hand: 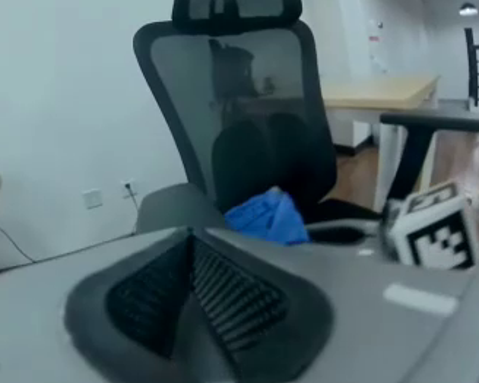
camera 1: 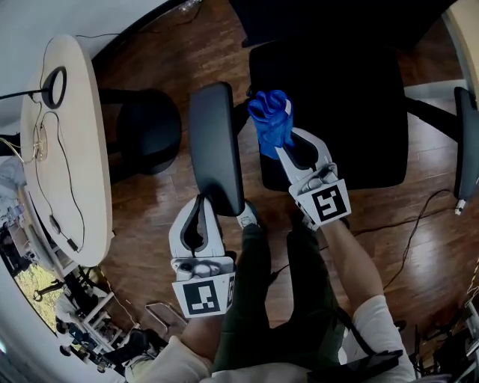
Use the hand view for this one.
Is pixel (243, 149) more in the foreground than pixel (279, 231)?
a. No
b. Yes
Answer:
a. No
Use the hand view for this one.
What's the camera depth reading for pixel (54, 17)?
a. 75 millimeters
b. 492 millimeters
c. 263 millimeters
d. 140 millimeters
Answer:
b. 492 millimeters
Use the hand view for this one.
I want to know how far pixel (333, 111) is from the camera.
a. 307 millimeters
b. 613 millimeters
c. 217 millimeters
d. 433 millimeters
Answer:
b. 613 millimeters
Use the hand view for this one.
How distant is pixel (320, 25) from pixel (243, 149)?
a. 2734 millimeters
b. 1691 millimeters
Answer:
b. 1691 millimeters
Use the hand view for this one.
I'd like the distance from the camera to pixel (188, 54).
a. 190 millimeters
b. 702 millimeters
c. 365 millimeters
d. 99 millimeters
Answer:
c. 365 millimeters
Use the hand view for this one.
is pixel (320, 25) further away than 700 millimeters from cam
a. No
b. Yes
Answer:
b. Yes
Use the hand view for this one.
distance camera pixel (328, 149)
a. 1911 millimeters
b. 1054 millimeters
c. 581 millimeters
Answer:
c. 581 millimeters
